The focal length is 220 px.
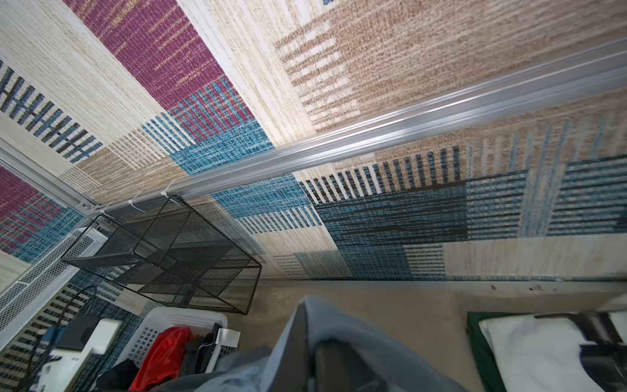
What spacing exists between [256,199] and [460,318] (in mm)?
452

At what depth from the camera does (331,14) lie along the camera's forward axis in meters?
0.216

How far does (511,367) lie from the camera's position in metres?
0.313

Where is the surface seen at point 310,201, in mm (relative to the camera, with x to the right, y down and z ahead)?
(1, 14, 429)

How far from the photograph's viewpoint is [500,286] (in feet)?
1.414

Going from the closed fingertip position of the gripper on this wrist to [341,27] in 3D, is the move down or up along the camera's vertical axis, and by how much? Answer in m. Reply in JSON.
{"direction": "up", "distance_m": 0.207}

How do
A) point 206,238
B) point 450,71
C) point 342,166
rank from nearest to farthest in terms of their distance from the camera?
point 450,71 → point 342,166 → point 206,238

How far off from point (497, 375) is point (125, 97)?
68.3 cm

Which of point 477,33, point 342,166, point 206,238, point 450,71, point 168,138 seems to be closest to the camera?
point 477,33

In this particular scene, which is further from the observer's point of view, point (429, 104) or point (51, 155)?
point (51, 155)

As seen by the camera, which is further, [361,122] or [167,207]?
[167,207]

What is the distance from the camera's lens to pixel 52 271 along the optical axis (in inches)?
20.31

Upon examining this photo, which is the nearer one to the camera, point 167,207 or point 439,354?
point 439,354

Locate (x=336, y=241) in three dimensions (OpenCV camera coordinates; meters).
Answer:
(0.060, 0.100, 0.499)

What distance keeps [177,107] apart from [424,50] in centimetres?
33.4

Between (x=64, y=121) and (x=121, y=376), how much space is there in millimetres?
569

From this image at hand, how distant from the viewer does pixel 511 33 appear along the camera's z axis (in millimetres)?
198

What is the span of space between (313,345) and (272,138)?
301 millimetres

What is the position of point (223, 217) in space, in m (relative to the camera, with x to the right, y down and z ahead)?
(-0.210, 0.054, 0.537)

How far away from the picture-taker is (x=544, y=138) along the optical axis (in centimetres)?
25.7

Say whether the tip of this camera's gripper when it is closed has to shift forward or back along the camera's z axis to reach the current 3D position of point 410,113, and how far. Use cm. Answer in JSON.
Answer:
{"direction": "forward", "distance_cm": 14.6}

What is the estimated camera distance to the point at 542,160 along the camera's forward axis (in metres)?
0.275

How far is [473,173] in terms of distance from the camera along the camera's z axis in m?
0.310

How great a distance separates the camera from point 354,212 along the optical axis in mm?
422

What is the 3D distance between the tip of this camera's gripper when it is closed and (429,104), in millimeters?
235

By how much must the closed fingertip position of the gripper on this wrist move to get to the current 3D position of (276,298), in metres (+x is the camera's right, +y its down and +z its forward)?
(-0.096, 0.230, 0.535)

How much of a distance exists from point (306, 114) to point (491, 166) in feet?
0.844
